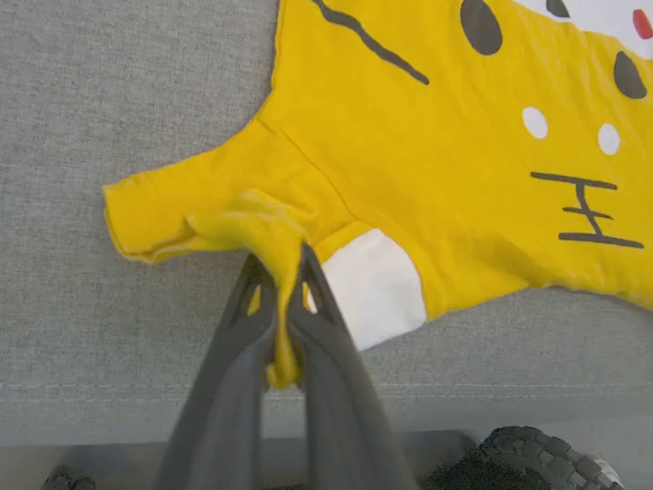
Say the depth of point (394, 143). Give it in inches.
8.2 inches.
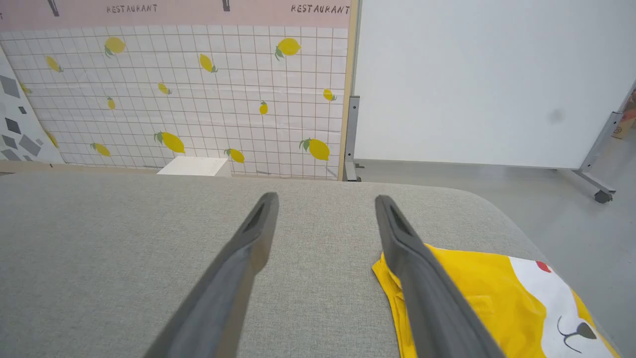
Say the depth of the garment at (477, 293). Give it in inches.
9.4 inches.
